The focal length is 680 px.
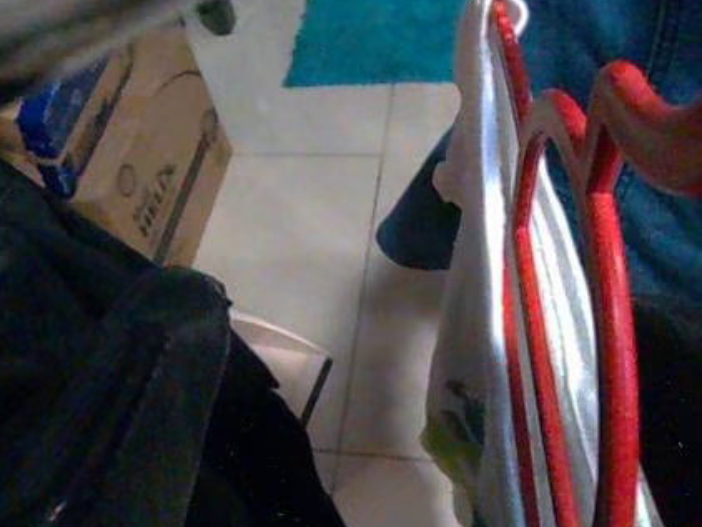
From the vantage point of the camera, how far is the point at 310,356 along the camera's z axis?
3.349 feet

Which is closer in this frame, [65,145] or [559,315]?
[559,315]

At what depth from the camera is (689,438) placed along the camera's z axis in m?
0.076

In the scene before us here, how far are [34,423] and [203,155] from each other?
3.700 ft

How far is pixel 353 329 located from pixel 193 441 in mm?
949

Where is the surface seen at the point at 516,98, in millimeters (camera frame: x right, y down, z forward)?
(46, -45, 183)

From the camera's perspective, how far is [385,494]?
0.908 metres

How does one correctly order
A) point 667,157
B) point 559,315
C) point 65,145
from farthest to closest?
1. point 65,145
2. point 559,315
3. point 667,157

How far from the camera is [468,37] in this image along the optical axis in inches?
7.65

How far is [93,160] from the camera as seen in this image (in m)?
0.921

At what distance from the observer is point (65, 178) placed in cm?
86.8

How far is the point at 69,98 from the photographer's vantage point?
825 mm

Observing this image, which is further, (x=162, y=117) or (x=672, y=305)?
(x=162, y=117)

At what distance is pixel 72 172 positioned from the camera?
2.881 feet

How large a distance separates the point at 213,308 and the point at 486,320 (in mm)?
102

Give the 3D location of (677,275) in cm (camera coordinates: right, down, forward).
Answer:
(17.3, 0.6, 35.3)

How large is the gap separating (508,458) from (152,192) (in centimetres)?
92.1

